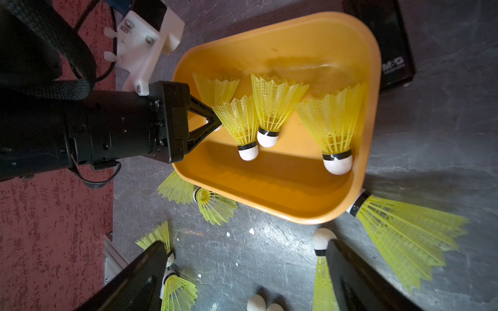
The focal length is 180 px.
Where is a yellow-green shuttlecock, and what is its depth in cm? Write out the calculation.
Pixel: (216, 206)
Endpoints: (195, 201), (232, 216)
Size in the image = √((232 - 195)² + (216 - 201)²) = 40 px
Physical size ≈ 6.2 cm
Distance from the camera = focal length · physical size / size in the image = 180 · 6.2 / 40 = 27.9 cm
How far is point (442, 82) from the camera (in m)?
0.147
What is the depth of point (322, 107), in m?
0.148
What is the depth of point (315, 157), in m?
0.203
